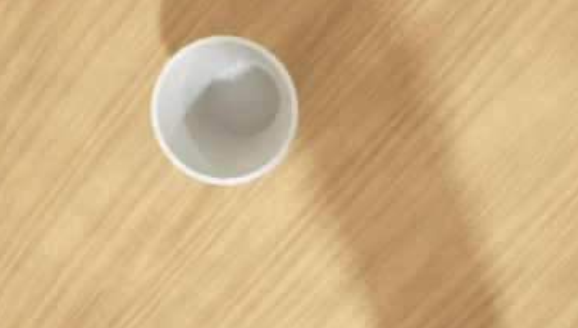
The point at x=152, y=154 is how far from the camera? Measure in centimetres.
37.7 centimeters
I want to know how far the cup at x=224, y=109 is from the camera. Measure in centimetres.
36.6 centimeters
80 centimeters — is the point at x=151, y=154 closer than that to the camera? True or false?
true
